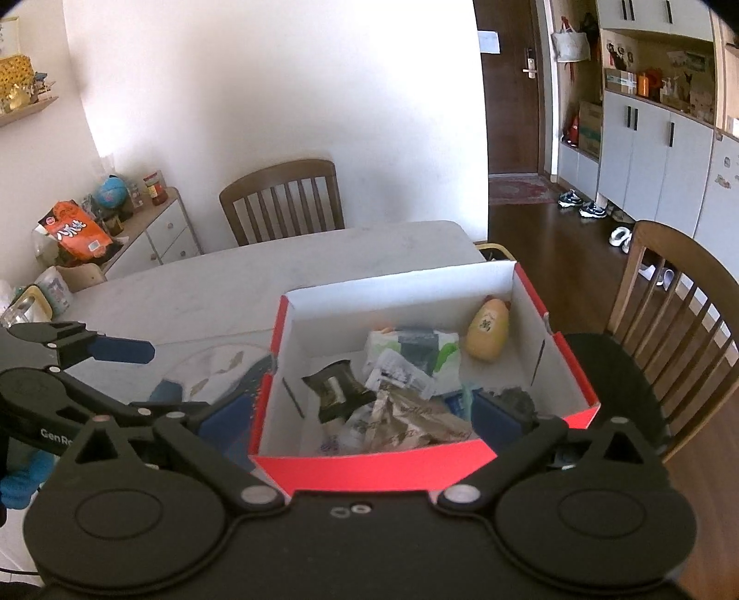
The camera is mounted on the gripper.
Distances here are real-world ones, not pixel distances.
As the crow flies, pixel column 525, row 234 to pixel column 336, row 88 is 156 cm.
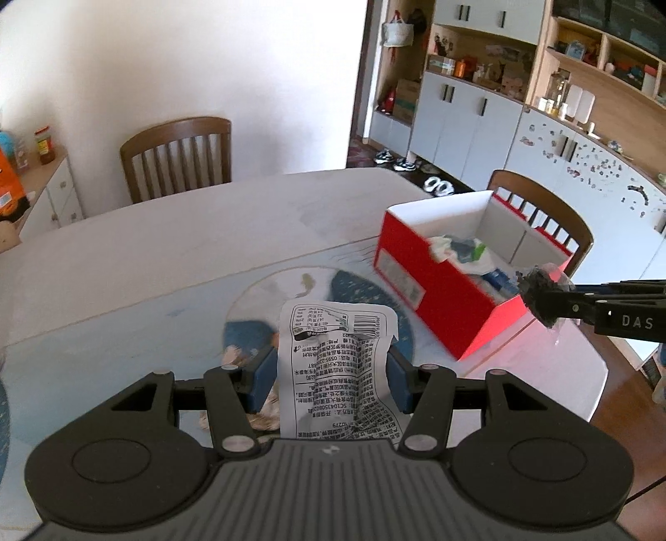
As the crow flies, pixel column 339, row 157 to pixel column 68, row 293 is 139 cm.
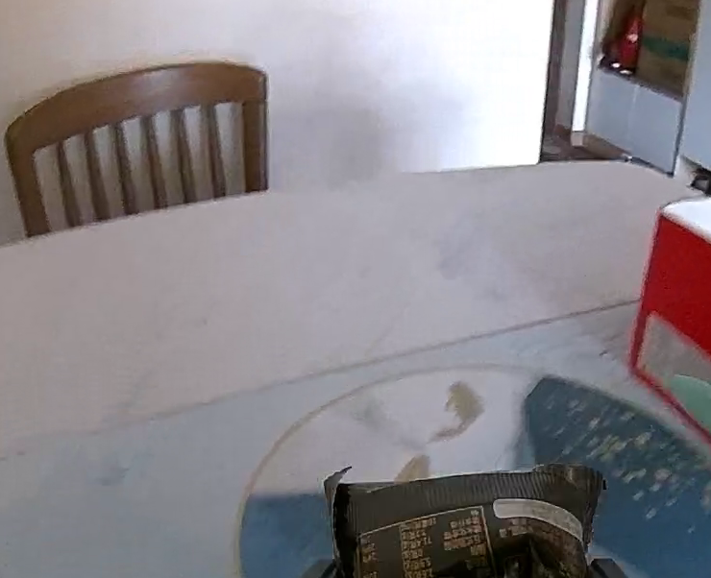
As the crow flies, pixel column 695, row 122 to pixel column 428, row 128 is 164 cm.
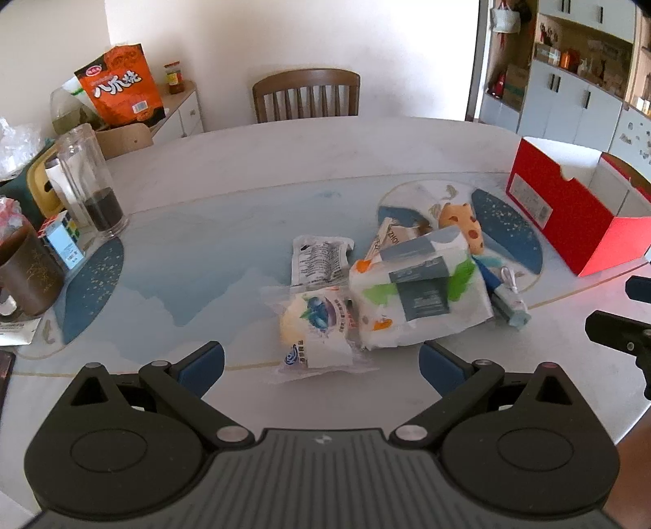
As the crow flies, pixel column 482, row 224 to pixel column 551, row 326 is 18 cm.
